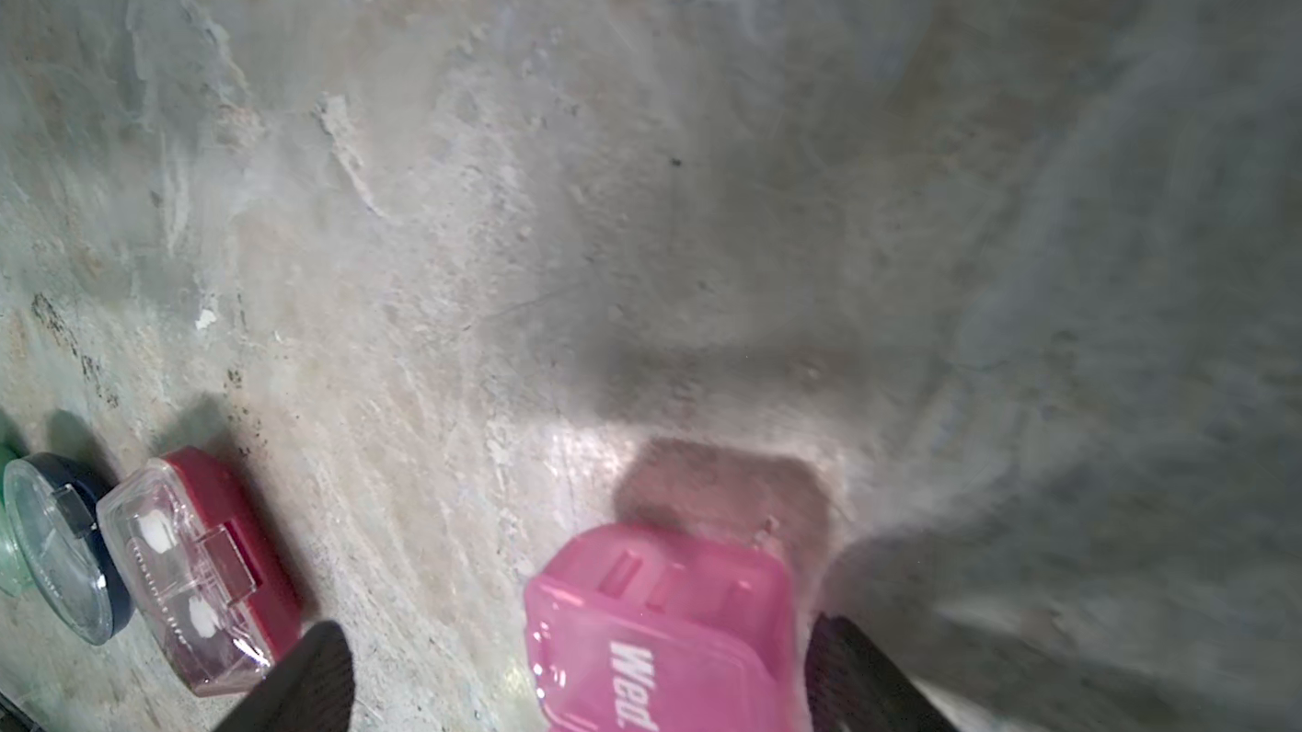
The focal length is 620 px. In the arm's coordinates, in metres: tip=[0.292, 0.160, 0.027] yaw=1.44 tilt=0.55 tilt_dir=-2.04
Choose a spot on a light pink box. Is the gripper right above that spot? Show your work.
Light pink box: pixel (661, 672)
Where the gripper would land: (575, 640)
Gap right in the image ≈ 0.014 m
Gap up in the image ≈ 0.002 m
Image right, in the arm's axes = (cos(yaw), sin(yaw)) = (cos(1.44), sin(1.44)) = (0.130, 0.991)
Image up, in the arm's axes = (-sin(yaw), cos(yaw)) = (-0.991, 0.130)
Move = gap right · image right + gap up · image up = 0.014 · (0.130, 0.991) + 0.002 · (-0.991, 0.130) = (0.000, 0.014) m
New position = tip + move = (0.292, 0.160) + (0.000, 0.014) = (0.292, 0.174) m
Distance to move = √(0.000² + 0.014²) = 0.014 m
Lined up (within 0.02 m)? 0.014 < 0.02, so yes
